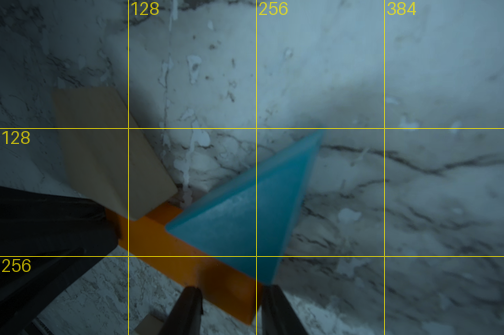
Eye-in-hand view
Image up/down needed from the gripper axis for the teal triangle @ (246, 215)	up
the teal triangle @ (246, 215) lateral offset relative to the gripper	5 millimetres to the right
